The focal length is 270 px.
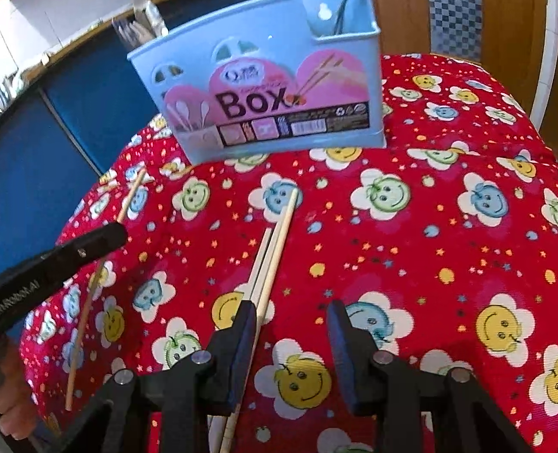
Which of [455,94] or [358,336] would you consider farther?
[455,94]

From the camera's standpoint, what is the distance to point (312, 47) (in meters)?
0.143

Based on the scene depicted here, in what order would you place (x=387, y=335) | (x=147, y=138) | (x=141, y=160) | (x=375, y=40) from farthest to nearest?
(x=147, y=138), (x=141, y=160), (x=375, y=40), (x=387, y=335)

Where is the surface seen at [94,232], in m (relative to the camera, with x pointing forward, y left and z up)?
(0.142, 0.120, -0.002)

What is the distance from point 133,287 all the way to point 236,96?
0.539ft

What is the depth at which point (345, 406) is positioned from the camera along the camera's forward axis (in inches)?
3.91

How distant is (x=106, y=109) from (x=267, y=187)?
0.575m

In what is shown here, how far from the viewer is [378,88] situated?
16.6 centimetres

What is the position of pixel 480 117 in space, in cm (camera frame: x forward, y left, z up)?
(20.1, -20.9, 11.9)

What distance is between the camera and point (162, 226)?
0.695 feet

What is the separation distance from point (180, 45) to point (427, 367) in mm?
247

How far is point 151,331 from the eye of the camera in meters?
0.152

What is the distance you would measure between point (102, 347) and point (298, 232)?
0.174m

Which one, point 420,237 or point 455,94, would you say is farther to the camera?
point 455,94

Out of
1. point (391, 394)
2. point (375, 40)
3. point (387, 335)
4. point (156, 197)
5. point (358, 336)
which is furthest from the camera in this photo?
point (156, 197)

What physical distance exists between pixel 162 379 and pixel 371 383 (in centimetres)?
6.6

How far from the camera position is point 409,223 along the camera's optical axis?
14.7cm

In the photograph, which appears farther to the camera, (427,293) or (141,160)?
(141,160)

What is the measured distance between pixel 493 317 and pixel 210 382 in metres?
0.134

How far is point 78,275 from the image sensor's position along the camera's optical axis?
21.2 cm

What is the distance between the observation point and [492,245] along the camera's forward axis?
12.0 centimetres

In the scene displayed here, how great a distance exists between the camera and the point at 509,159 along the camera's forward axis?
14.6 cm

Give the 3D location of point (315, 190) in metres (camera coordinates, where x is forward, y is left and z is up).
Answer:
(0.186, -0.026, 0.025)
